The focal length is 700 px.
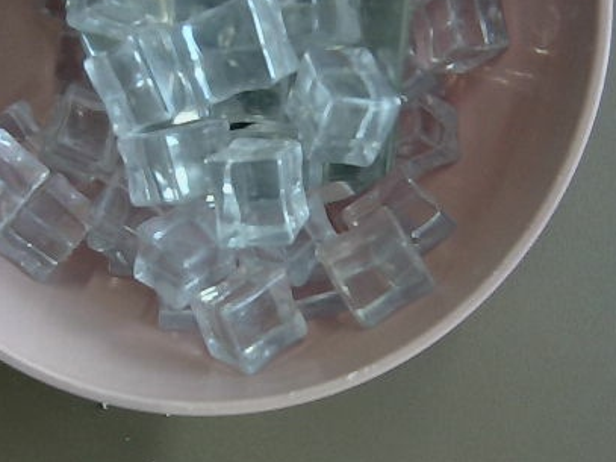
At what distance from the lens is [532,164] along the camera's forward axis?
19.1cm

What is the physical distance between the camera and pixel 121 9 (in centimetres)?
17.7

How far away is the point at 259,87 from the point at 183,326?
0.082 m

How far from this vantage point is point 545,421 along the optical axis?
0.280 m

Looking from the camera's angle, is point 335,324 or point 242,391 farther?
point 335,324

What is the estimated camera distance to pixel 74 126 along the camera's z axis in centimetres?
21.0

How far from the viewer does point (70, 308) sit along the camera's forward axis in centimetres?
21.2

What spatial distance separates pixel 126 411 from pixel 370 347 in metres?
0.130

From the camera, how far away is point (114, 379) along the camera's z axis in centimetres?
18.2

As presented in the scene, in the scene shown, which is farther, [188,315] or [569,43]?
[188,315]

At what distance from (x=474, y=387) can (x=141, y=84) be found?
17.7 cm

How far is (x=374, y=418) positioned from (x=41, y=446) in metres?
0.134

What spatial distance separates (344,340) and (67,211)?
0.306 feet

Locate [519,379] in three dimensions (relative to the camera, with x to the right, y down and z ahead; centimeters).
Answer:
(8.2, 5.8, 27.9)

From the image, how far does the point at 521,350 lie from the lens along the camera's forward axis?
279mm

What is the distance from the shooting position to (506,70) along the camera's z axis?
219mm

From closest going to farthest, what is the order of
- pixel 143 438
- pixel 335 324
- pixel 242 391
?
pixel 242 391
pixel 335 324
pixel 143 438

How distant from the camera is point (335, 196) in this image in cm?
20.1

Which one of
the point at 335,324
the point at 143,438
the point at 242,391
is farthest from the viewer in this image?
the point at 143,438

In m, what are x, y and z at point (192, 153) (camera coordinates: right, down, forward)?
(-0.031, -0.021, 0.186)

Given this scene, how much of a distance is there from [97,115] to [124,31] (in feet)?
0.126

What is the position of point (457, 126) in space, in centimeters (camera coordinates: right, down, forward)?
(4.8, -3.4, 23.3)

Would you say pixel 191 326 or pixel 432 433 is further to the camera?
pixel 432 433
